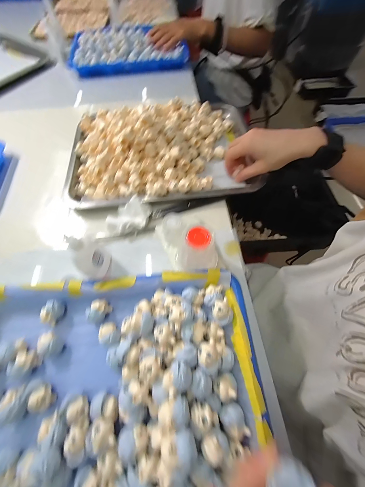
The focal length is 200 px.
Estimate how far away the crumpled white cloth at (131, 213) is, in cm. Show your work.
Opposite edges: (110, 235), (149, 204)
True size ≈ 7.9 cm
Apparent size = √((149 − 110)² + (235 − 204)²) = 50 px
Distance = focal length × true size ÷ apparent size = 200 × 7.9 ÷ 50 = 31.6 cm
